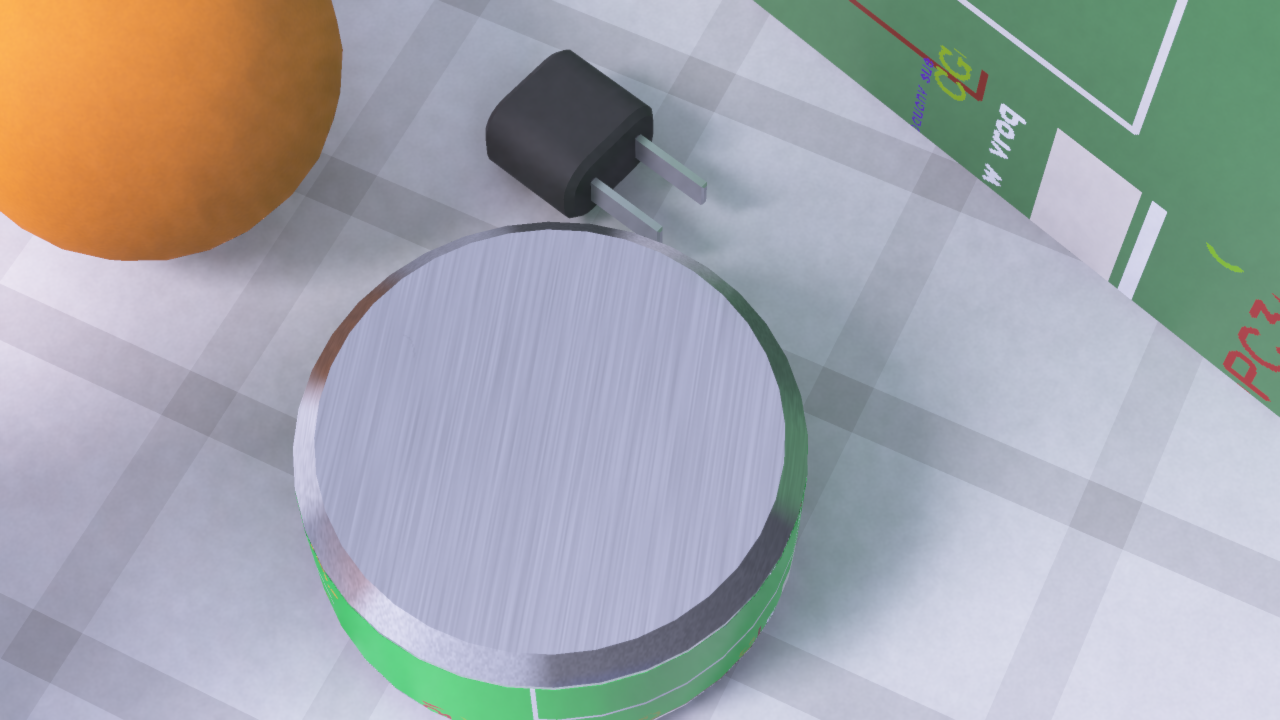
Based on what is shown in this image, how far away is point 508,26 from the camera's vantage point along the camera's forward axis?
440 mm

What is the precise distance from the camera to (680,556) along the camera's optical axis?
34.9 cm

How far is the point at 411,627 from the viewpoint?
0.345 meters

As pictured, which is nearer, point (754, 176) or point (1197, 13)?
point (1197, 13)

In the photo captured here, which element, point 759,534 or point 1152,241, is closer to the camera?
point 759,534

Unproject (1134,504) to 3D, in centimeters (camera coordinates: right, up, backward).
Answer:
(8.8, -2.6, -39.2)

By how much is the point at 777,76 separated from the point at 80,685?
0.176m

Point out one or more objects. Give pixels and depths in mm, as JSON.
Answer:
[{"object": "charger", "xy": [581, 142], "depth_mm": 406}]

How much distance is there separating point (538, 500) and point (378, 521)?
1.02 inches

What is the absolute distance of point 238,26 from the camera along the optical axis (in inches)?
14.48

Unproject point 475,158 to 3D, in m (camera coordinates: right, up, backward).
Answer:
(-0.032, 0.039, -0.425)

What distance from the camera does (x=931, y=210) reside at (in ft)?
1.379

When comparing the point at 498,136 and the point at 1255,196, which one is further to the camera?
the point at 498,136

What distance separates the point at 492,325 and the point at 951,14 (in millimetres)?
101

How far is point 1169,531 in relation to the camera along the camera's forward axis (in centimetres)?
38.9

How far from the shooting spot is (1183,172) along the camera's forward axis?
0.371 meters

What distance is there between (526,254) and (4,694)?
11.6 cm

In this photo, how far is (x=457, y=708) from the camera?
0.361 metres
